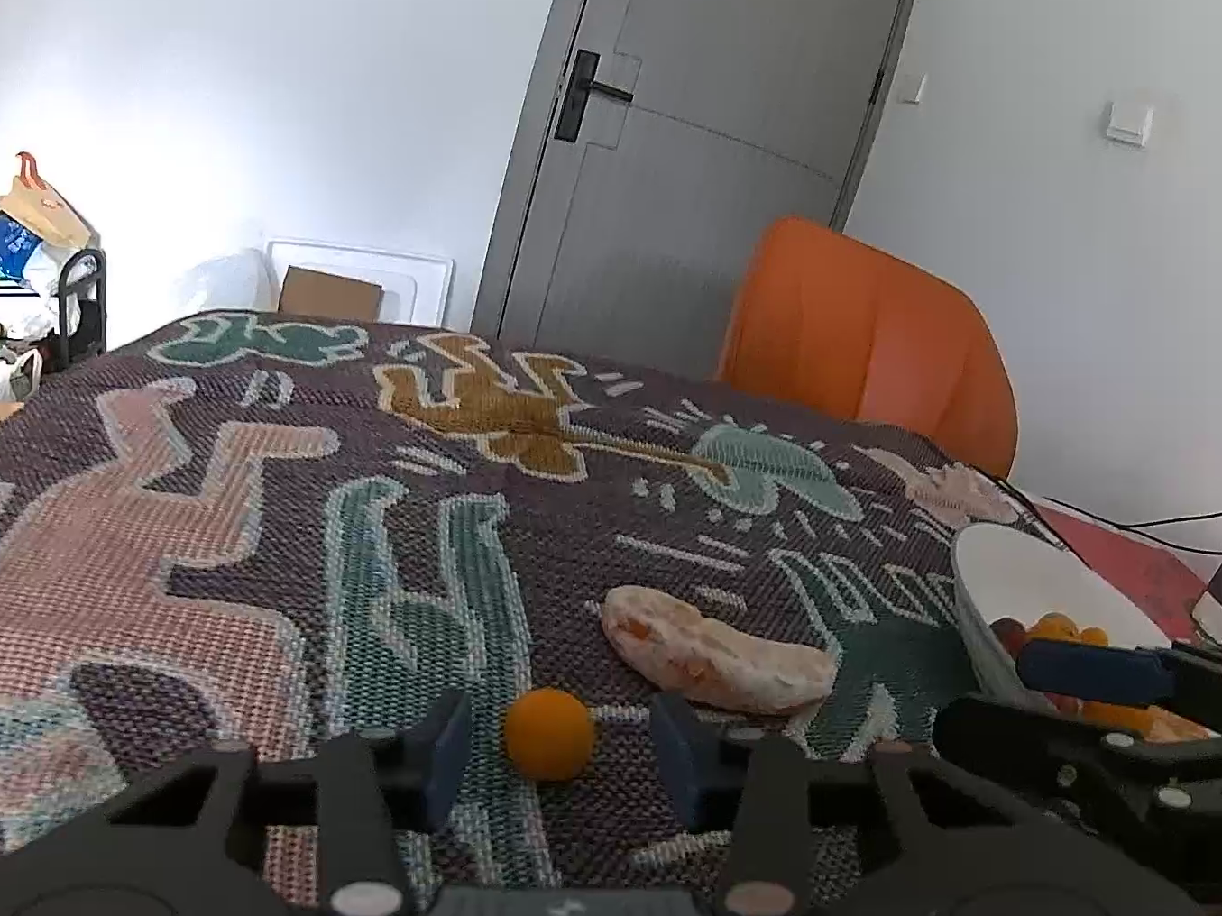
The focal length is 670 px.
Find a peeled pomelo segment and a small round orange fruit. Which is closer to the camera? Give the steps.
Peeled pomelo segment: at (713, 652), depth ≈ 20.2 cm
Small round orange fruit: at (548, 735), depth ≈ 16.4 cm
Comparison: 16.4 < 20.2
Closer to the camera: small round orange fruit
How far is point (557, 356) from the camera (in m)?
0.450
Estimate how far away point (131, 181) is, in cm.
121.8
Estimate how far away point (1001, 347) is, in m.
1.041
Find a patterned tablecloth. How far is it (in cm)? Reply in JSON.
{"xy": [213, 521], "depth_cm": 21.9}
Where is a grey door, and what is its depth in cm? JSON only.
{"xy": [664, 142], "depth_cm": 138.8}
